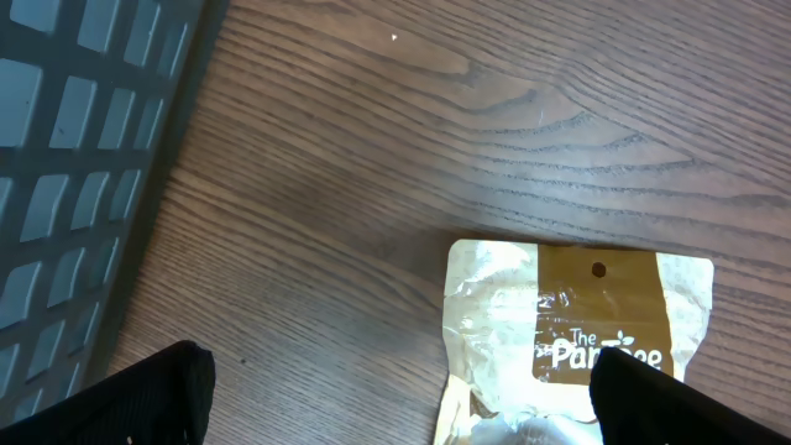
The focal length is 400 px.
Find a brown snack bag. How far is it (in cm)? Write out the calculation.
Position in the image: (548, 303)
Edge pixels: (446, 341), (690, 358)
Size in pixels = √((690 - 446)² + (358 - 341)²) = 245 px
Real size ≈ 12.4 cm
Distance from the camera = focal length × real size / size in pixels = 400 × 12.4 / 245 = 20.2 cm
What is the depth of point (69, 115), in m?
0.140
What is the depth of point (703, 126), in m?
0.215
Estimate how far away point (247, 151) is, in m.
0.237
